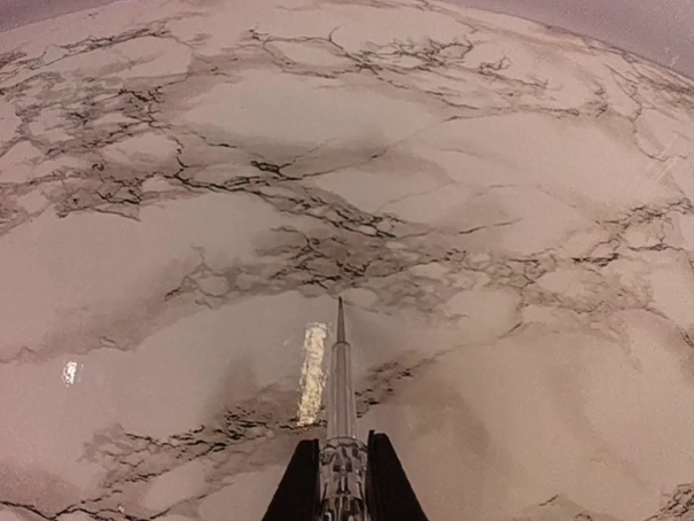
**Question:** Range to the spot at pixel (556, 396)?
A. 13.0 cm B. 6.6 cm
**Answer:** A. 13.0 cm

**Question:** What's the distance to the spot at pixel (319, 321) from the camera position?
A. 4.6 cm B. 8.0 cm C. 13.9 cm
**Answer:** C. 13.9 cm

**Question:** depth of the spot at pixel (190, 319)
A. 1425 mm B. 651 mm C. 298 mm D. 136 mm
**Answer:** D. 136 mm

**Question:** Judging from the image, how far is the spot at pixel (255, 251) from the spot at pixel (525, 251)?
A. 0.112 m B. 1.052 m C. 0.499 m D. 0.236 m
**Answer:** A. 0.112 m

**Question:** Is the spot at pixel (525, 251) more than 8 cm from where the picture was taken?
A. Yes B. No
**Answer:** A. Yes

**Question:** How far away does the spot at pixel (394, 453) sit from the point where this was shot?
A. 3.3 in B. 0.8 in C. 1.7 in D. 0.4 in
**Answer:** A. 3.3 in

